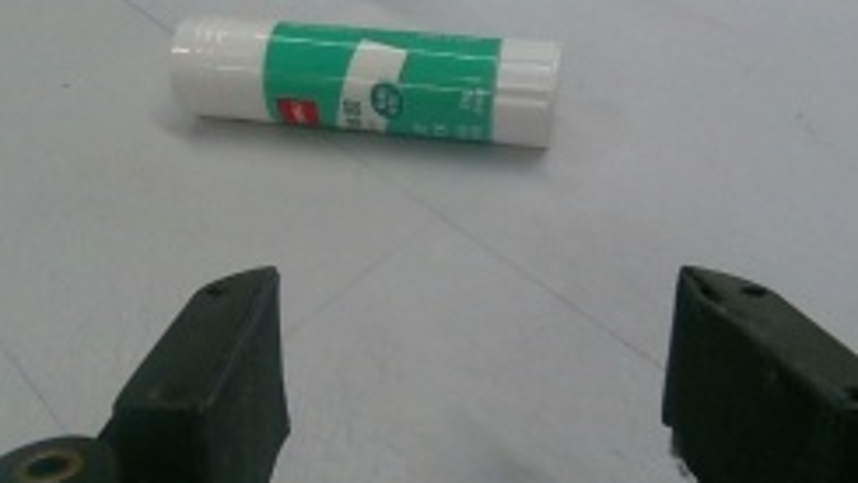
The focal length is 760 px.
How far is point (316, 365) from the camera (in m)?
0.16
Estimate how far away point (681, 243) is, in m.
0.17
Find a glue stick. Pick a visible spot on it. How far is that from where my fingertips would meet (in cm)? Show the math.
Where the fingertips would meet: pixel (468, 340), depth ≈ 11.2 cm
Glue stick: pixel (271, 71), depth ≈ 18.5 cm
Forward = object depth - fingertip depth = 18.5 - 11.2 = 7.3 cm
Right of the fingertips ≈ -4.2 cm
Down from the fingertips ≈ -6.0 cm
Straight-line distance = sqrt(forward^2 + right^2 + down^2) = sqrt(7.3^2 + (-4.2)^2 + (-6.0)^2) = 10.3 cm
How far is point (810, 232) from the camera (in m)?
0.17
